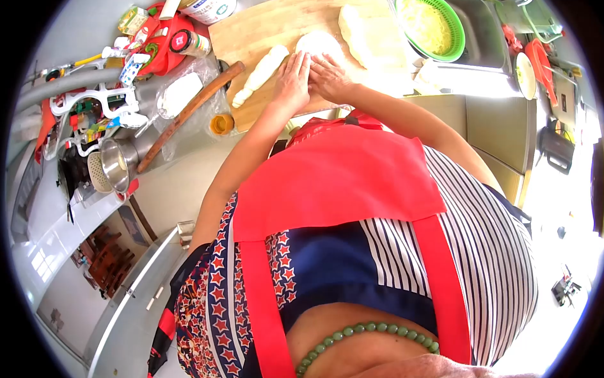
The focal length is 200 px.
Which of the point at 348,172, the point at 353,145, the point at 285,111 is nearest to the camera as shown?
the point at 348,172

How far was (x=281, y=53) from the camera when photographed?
1.305ft

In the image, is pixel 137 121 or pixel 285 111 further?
pixel 137 121

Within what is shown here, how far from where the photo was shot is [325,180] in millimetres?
188

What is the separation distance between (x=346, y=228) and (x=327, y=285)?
49 mm

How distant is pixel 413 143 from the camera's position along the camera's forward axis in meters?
0.201

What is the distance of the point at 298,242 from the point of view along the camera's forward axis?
15.8 cm

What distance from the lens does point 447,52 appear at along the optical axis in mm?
457

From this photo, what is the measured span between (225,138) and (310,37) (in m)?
0.365

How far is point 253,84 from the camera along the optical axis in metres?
0.428

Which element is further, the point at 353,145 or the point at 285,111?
the point at 285,111

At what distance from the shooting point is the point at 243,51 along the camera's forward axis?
0.413 metres

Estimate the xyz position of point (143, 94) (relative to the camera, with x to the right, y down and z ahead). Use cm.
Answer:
(-61.7, -36.4, 51.0)

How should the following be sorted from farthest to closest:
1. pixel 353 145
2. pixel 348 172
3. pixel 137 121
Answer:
pixel 137 121 > pixel 353 145 > pixel 348 172

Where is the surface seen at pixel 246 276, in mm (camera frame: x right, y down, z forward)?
(-46, 72, 146)

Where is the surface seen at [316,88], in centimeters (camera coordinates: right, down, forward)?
(3.4, -23.9, 42.7)

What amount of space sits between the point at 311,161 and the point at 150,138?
704 mm

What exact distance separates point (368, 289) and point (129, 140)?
908 mm

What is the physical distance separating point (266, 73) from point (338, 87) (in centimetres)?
17.6

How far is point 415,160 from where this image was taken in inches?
7.09

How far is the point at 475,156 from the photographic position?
186 millimetres

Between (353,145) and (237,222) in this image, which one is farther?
(353,145)

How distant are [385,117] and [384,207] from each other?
0.827ft
